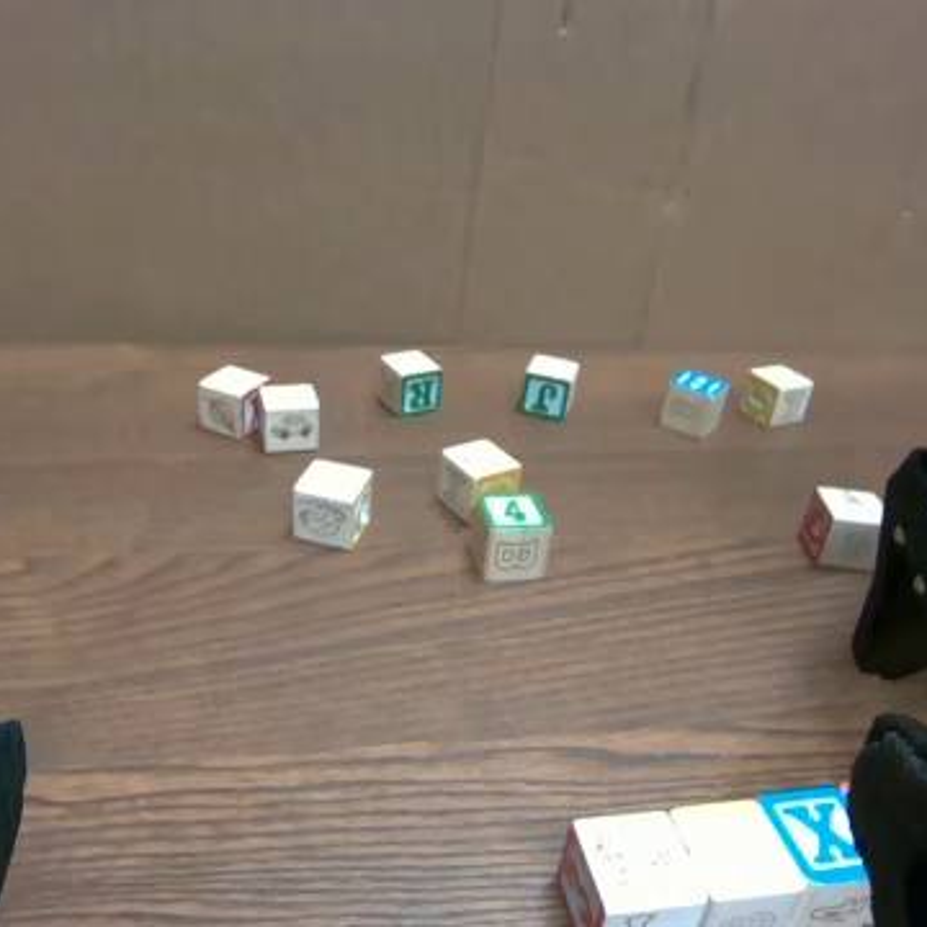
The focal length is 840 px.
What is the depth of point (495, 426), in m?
0.528
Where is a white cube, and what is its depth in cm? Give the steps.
Location: (627, 876)
Edges: (560, 869), (693, 869)
Span in the image = 693 - 560 = 133 px
True span ≈ 3.9 cm
Depth = focal length × true span / span in the image = 840 × 3.9 / 133 = 24.6 cm
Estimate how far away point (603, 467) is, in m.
0.495
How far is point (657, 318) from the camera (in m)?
0.655
